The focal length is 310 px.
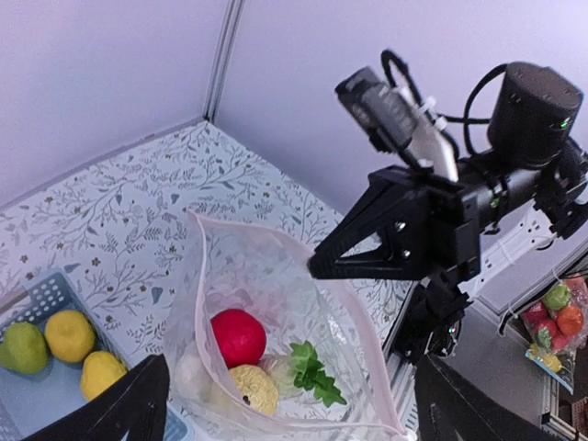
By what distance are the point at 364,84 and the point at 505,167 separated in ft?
0.424

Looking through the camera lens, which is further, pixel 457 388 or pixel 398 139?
pixel 398 139

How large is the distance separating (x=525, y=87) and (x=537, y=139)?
0.035 m

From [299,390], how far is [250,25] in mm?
805

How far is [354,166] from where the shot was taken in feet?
2.430

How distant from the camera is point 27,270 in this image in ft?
1.299

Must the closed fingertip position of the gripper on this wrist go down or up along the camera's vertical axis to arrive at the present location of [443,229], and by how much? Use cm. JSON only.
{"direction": "up", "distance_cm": 4.4}

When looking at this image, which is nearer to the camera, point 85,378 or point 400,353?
point 85,378

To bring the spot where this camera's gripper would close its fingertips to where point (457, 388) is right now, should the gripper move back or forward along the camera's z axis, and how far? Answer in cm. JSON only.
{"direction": "back", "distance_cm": 2.6}

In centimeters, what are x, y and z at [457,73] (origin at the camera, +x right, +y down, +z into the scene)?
(33.0, -28.3, 51.6)

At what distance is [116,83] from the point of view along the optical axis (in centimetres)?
56.5

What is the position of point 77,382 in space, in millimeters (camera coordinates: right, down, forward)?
(-297, 231, 323)

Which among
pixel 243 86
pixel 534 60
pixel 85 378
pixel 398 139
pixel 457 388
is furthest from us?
pixel 243 86

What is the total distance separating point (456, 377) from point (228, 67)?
2.941ft

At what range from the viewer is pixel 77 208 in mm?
518

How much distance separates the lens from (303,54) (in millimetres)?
674

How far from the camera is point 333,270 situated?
20.4 cm

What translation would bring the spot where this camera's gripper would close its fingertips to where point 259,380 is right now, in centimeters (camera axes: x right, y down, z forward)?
(-3.4, 12.6, 21.2)

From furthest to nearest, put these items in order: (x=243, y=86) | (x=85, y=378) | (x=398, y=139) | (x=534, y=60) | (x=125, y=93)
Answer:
(x=243, y=86) > (x=125, y=93) > (x=534, y=60) > (x=85, y=378) > (x=398, y=139)

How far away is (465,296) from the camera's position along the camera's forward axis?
1.522ft

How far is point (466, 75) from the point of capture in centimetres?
50.9

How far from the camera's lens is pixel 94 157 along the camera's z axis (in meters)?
0.623

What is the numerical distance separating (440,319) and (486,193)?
1.278ft

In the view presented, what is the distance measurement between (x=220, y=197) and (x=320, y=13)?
1.552ft

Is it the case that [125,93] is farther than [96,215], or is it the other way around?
[125,93]

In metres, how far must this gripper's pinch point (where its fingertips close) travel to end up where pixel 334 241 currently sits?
0.115

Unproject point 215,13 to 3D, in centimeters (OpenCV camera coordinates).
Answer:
(-19.2, -51.5, 66.6)
